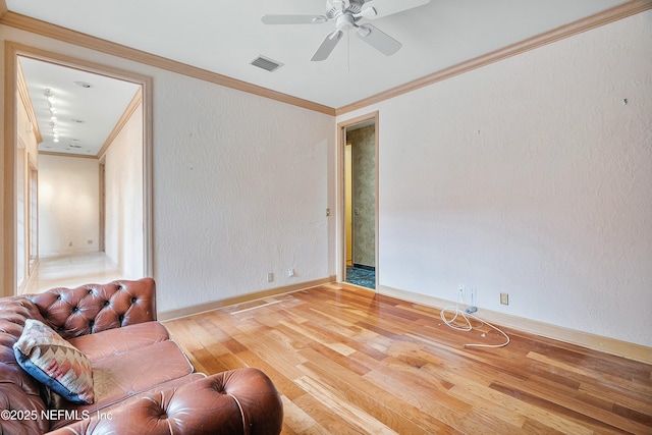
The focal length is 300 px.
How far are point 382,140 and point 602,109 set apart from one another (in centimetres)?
227

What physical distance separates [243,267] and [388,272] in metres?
1.93

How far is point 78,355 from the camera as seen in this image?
1278 mm

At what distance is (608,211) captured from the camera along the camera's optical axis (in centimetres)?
246

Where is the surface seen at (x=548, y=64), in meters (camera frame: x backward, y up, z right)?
(-2.74, 1.41, 2.05)

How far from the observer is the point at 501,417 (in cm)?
172

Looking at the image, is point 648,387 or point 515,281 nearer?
point 648,387

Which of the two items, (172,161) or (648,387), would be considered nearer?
(648,387)

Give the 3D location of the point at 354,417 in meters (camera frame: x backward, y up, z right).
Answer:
(-1.72, -1.15, 0.16)

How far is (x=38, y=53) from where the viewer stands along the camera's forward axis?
2523 mm

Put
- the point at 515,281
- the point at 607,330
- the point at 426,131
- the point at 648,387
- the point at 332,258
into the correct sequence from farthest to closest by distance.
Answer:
the point at 332,258
the point at 426,131
the point at 515,281
the point at 607,330
the point at 648,387

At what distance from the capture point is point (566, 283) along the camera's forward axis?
2658 millimetres

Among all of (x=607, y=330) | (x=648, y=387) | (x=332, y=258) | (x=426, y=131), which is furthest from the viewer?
(x=332, y=258)

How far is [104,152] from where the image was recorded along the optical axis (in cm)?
765

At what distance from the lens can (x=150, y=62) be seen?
306cm

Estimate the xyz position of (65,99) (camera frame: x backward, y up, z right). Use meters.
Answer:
(-4.35, 1.72, -3.79)

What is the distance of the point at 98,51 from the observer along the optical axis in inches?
110

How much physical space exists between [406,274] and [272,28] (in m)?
3.12

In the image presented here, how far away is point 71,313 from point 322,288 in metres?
3.06

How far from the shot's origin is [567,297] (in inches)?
104

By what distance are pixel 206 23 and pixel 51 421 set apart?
2796 mm

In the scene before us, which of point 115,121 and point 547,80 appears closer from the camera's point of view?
point 547,80

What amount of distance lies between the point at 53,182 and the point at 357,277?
8.59 meters
